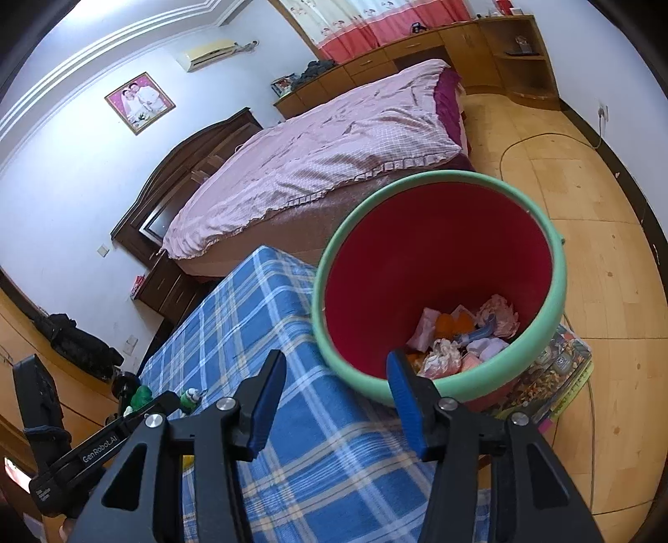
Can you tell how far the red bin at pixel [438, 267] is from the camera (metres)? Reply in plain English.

0.351 m.

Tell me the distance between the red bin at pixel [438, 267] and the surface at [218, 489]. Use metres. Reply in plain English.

It comes to 0.365 m.

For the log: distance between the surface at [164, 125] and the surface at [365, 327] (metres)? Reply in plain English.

Around 2.801 m.

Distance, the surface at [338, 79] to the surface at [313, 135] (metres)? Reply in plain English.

It comes to 1.964 m.

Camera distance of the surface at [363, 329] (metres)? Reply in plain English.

It's 0.318 m away.

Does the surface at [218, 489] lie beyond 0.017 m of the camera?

Yep.

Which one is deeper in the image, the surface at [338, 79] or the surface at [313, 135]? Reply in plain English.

The surface at [338, 79] is more distant.

